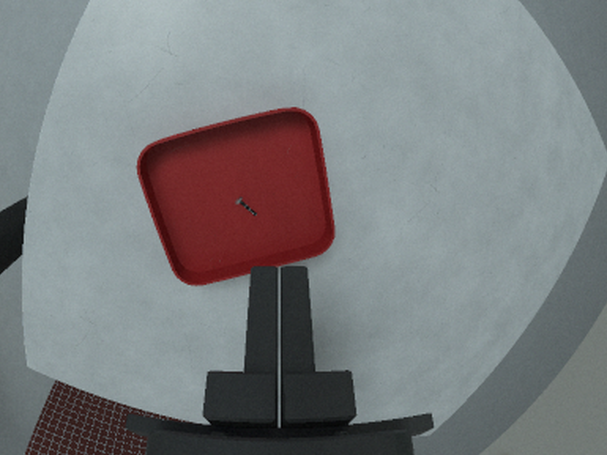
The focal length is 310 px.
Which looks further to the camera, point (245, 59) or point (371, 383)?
point (371, 383)

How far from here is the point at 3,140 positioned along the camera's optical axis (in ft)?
2.278

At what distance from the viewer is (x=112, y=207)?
22.0 centimetres

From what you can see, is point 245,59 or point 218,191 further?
point 218,191

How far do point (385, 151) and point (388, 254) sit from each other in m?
0.102

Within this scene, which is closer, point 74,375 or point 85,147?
point 85,147

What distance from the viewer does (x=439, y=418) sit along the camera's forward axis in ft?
1.598

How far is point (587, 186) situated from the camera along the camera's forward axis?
0.362 metres

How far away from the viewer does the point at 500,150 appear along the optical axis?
0.950 feet

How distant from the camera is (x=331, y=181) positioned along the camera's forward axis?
0.847 ft

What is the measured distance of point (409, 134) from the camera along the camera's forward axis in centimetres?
25.9

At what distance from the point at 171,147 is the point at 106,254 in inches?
4.51

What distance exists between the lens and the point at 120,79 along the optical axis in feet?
0.611

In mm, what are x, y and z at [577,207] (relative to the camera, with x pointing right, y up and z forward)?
(463, 40, 370)

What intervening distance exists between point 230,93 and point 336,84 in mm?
84

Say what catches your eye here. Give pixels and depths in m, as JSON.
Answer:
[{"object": "tray", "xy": [230, 170], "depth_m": 0.232}]

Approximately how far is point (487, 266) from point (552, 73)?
0.906 ft

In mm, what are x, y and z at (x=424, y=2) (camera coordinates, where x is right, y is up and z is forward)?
(116, 207, 215)
